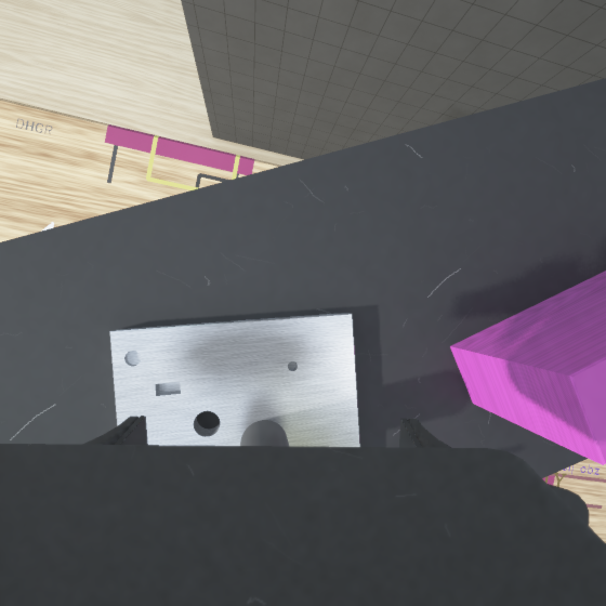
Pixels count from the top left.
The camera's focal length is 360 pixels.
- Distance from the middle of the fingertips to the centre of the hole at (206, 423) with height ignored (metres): 0.041
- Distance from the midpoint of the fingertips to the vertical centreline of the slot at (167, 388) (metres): 0.053
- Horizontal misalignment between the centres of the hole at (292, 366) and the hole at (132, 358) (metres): 0.088
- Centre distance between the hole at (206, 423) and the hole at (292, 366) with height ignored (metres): 0.058
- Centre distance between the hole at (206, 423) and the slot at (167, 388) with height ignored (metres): 0.029
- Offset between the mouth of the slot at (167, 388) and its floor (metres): 0.008
